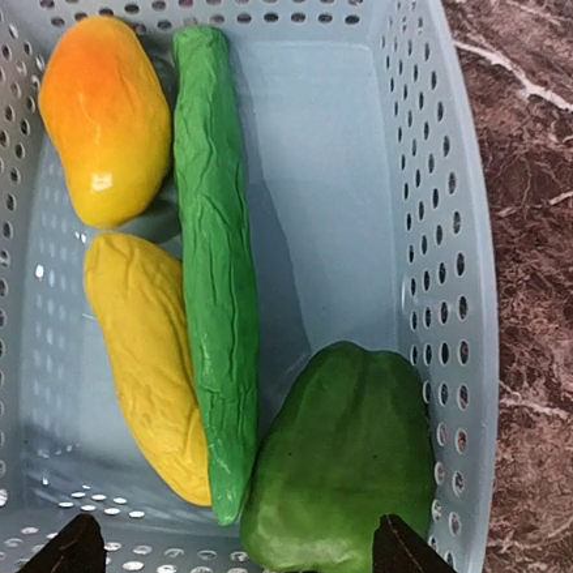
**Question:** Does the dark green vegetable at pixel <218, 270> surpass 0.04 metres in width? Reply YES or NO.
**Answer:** NO.

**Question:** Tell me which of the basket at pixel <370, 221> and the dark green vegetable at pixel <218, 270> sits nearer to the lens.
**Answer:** The dark green vegetable.

